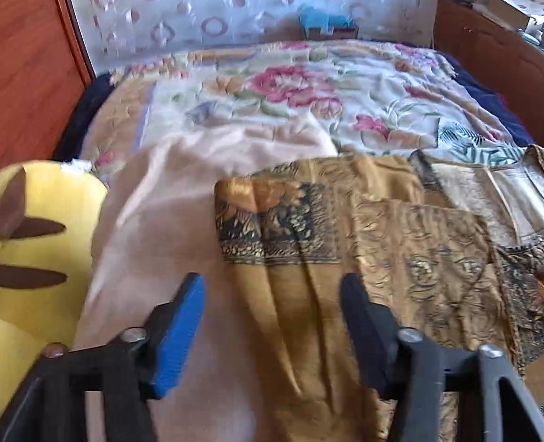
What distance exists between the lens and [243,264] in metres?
0.125

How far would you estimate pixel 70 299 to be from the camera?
25.2 centimetres

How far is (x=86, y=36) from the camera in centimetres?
126.8

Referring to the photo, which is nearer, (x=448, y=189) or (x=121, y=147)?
(x=448, y=189)

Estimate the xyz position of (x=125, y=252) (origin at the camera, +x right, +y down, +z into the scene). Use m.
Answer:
(-0.080, 0.018, 0.144)

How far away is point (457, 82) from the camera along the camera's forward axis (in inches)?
34.54

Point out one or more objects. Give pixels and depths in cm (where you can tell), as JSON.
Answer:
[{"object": "gold patterned shirt", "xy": [372, 249], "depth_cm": 13.9}, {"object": "yellow plush toy", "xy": [16, 269]}, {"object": "floral bedspread", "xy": [302, 91], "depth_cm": 78.0}, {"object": "pale cream blanket", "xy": [166, 232], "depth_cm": 14.8}]

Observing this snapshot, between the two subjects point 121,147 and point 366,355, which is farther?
point 121,147

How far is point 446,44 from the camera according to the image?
1.427m

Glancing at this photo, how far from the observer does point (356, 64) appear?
899mm

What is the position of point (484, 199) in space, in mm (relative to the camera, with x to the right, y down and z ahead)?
(175, -15, 191)

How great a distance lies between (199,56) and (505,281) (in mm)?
1128

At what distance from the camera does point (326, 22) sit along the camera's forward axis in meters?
1.376

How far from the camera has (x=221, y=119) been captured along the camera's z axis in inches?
26.98

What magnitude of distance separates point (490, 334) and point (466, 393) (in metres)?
0.107

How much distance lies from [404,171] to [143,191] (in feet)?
0.572

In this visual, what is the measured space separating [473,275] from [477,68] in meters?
1.835

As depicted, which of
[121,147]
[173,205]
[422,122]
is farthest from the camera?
[422,122]
